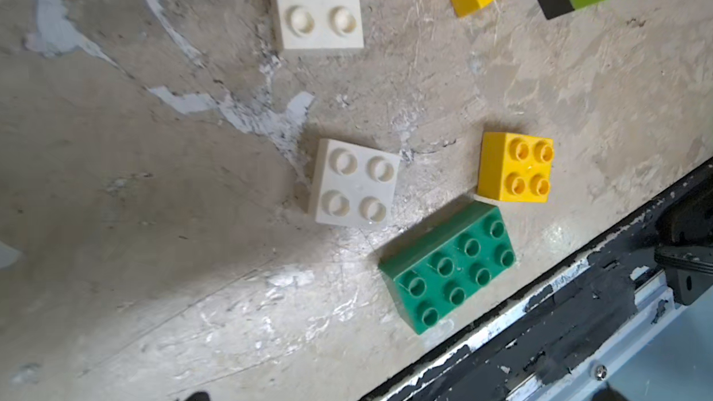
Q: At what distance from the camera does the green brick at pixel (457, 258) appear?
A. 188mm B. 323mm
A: A. 188mm
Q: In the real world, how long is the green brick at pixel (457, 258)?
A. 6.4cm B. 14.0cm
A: A. 6.4cm
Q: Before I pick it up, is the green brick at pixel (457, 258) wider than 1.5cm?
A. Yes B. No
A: A. Yes
